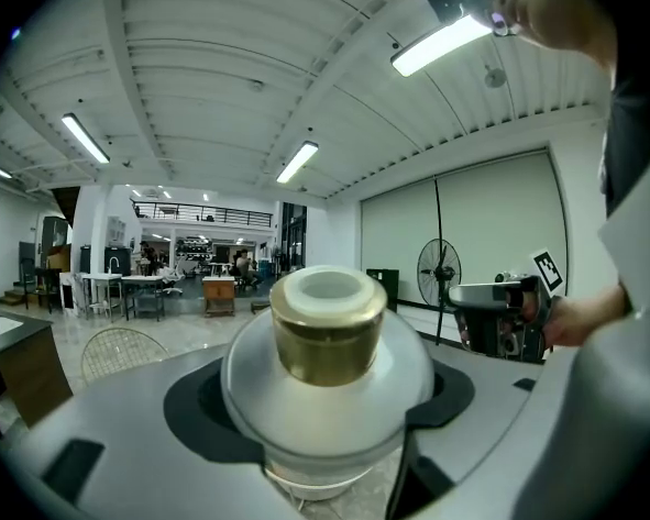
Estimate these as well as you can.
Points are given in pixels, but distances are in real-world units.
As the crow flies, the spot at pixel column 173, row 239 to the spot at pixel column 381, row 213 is 8.1 m.
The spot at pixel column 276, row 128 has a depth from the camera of 1.9 m.
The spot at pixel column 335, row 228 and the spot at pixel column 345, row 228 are 0.4 m apart.
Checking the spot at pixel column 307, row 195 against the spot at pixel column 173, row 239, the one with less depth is the spot at pixel column 307, row 195.
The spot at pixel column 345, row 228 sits 4.1 m from the camera.
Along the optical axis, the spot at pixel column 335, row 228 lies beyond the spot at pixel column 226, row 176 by 1.3 m.
